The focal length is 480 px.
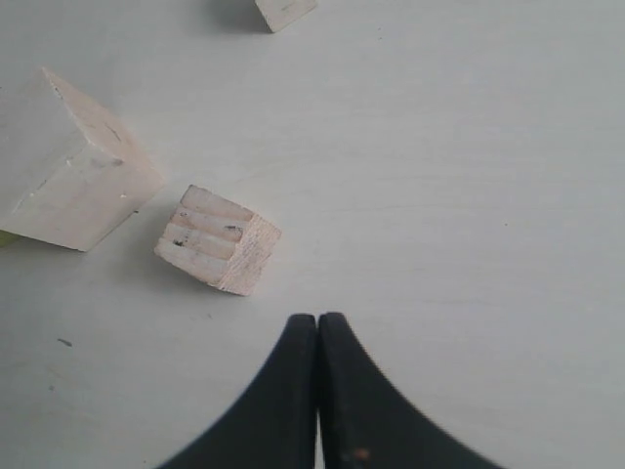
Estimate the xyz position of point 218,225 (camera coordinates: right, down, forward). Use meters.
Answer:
(-0.055, 0.006, 0.287)

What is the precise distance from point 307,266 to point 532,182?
148mm

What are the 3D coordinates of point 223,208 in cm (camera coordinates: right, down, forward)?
(-5.3, -0.4, 28.9)

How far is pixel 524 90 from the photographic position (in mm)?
306

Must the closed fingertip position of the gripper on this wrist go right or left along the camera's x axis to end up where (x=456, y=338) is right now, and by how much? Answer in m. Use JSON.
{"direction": "right", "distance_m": 0.082}

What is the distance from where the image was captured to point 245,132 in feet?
1.178

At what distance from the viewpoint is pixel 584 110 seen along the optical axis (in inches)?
11.50

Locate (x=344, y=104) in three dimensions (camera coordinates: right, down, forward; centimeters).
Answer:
(2.4, -7.9, 34.1)

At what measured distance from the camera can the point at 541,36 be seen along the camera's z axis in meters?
0.312

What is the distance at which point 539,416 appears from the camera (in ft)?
0.844

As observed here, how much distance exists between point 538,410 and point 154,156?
309 millimetres

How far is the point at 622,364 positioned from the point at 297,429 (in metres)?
0.250

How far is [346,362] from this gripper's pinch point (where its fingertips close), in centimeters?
3.0

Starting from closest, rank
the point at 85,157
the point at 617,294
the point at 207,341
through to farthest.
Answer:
the point at 617,294, the point at 85,157, the point at 207,341

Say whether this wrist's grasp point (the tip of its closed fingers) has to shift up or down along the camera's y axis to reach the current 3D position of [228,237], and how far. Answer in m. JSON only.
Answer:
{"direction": "up", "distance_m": 0.021}

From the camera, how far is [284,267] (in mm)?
322

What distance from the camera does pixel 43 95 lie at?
0.315 m

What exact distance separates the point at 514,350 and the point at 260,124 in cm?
22.5

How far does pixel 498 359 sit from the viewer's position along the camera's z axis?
0.270m

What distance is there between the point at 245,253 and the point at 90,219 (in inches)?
5.09

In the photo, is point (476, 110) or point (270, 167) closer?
point (476, 110)

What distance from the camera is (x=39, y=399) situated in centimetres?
35.2

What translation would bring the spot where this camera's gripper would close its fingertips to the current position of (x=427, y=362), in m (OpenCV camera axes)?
(0.066, 0.051, 0.160)

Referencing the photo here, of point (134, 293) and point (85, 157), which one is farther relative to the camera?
point (134, 293)

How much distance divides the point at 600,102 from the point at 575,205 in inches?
2.62

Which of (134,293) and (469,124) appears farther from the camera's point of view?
(134,293)

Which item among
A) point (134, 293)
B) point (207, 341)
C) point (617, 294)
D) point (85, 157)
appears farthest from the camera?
point (134, 293)
